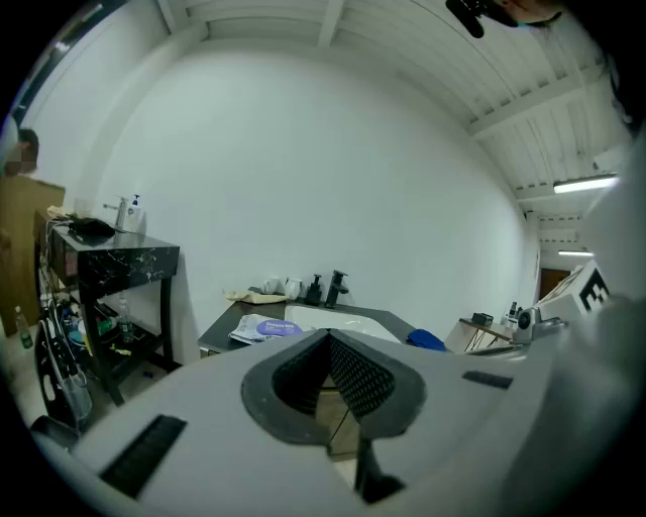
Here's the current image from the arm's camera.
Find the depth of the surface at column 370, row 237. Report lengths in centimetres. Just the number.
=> 79.8
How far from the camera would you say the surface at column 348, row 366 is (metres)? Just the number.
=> 0.075
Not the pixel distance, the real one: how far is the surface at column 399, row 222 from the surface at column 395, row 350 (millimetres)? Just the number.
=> 884
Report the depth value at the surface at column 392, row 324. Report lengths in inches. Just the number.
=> 27.1
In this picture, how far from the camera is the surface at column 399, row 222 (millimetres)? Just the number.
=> 819
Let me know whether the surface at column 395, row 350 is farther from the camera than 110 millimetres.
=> no
